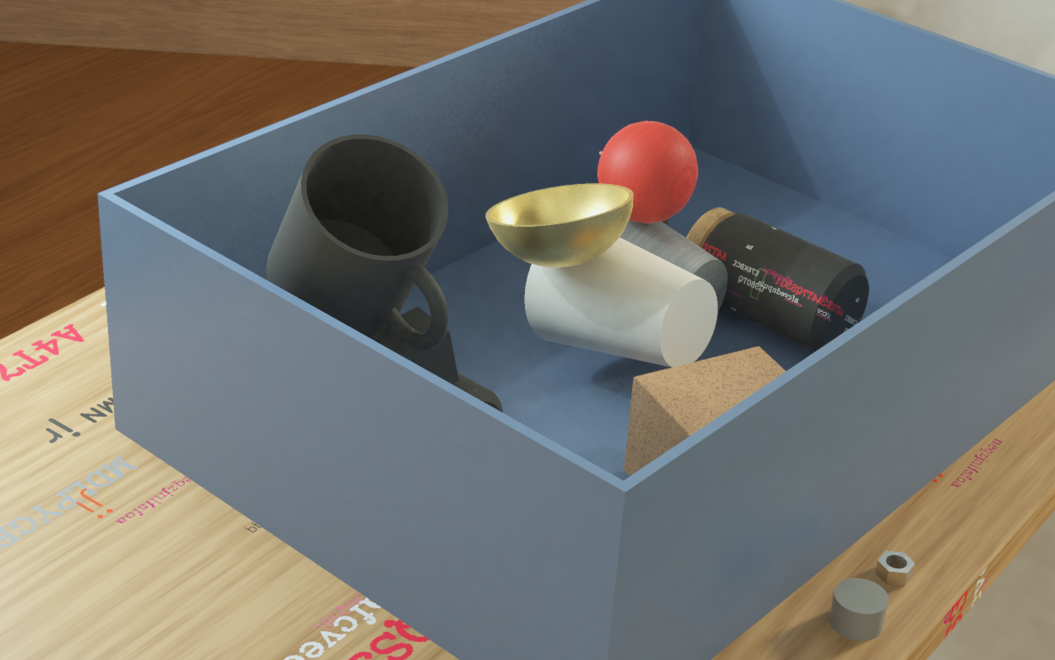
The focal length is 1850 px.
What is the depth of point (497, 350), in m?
1.279
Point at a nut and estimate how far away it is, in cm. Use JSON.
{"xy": [894, 568], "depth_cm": 110.7}
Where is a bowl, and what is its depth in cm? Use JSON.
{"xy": [562, 236], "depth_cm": 112.8}
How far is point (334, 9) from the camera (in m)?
3.851
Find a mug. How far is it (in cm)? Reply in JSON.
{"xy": [368, 217], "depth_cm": 110.0}
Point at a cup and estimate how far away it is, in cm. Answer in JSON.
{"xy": [624, 306], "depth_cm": 116.6}
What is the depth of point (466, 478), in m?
0.953
